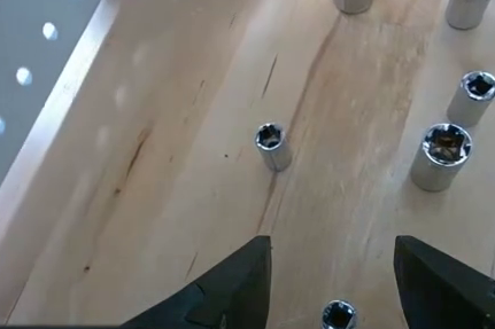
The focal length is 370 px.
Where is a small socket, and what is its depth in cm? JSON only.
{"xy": [337, 316], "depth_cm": 11.6}
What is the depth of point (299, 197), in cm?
15.1
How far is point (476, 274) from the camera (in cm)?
8.0
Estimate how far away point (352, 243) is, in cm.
14.2
